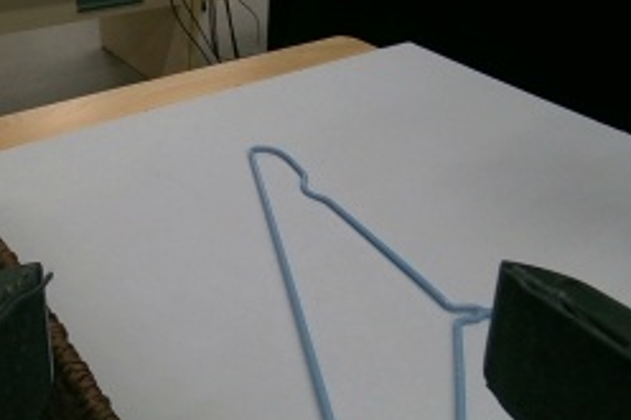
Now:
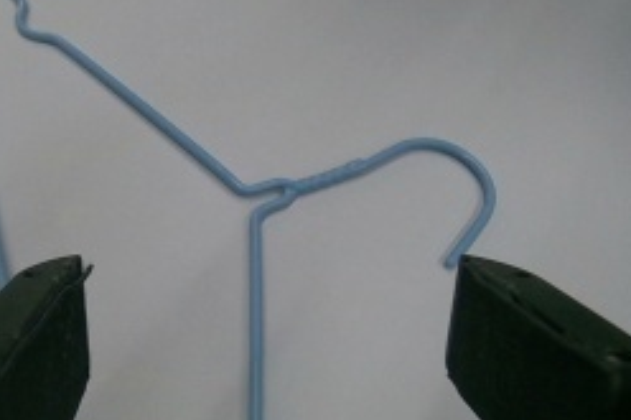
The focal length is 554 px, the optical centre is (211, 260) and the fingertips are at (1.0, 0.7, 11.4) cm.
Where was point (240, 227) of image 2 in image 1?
[447, 331]
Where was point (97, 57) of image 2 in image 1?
[352, 214]
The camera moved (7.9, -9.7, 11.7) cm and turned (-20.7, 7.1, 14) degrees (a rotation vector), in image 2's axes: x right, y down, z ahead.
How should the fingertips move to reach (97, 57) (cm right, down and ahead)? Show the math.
Match in image 1: (352, 214)
Lens distortion: small
Corrected for the turn = (352, 214) rotated by (20.7, -7.1, -14) degrees = (250, -27)
Disparity in x = 250 − 97 = 153 px
Pixels from centre = 250 − 211 = 39 px
Depth = (focal length × move right − pixels from centre × move ahead) ÷ disparity = (554 × 7.9 − 39 × 11.7) ÷ 153 = (4376.6 − 456.3) ÷ 153 = 3920.3 ÷ 153 = 25.6 cm
Right of the camera = (x − centre x) × depth ÷ focal length = (97 − 211) × 25.6 ÷ 554 = -5.3 cm
Down from the camera = (y − centre y) × depth ÷ focal length = (57 − 260) × 25.6 ÷ 554 = -9.4 cm
From the fingertips = (right, down, depth) − fingertips = (-5.3, -9.4, 25.6) − (1.0, 0.7, 11.4) = (-6.3, -10.1, 14.2) cm
Between the fingers? no
